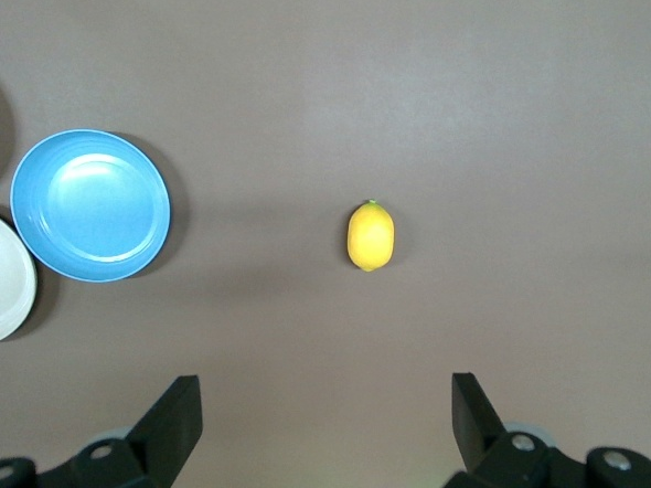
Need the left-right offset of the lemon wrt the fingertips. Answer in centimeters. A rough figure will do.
right 3 cm
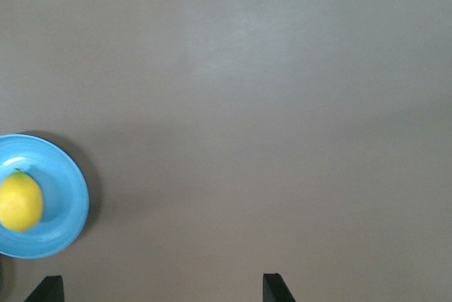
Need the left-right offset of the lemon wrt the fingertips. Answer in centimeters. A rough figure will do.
left 22 cm
